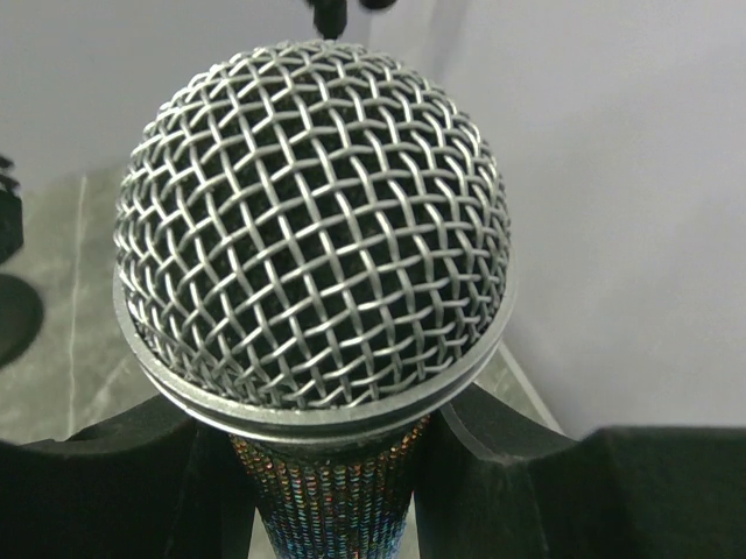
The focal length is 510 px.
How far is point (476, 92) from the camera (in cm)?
47.2
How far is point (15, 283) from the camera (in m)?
0.496
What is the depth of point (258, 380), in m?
0.069
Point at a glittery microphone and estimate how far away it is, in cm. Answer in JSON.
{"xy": [311, 220], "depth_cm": 6.7}
